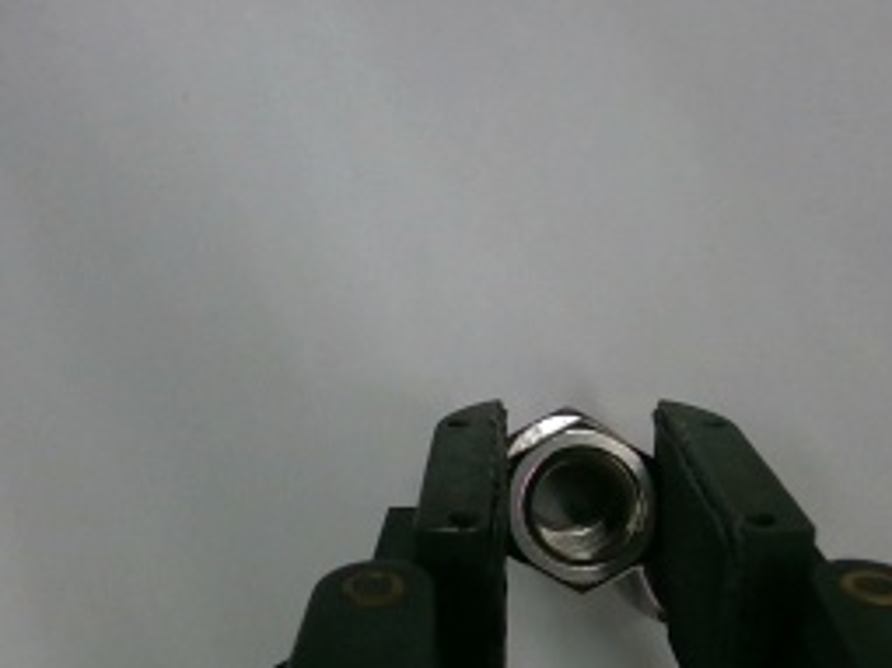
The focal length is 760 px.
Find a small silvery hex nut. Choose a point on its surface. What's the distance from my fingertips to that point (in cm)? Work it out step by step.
Where the fingertips would meet: at (576, 463), depth ≈ 11.2 cm
Small silvery hex nut: at (582, 498), depth ≈ 9.7 cm
Ahead = object depth − fingertip depth = 9.7 − 11.2 = -1.5 cm
Right of the fingertips ≈ 0.0 cm
Down from the fingertips ≈ 0.4 cm
Distance = √(ahead² + right² + down²) = √((-1.5)² + 0.0² + 0.4²) = 1.6 cm
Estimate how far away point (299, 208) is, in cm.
13.0
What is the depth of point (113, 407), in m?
0.12
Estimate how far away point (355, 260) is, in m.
0.13
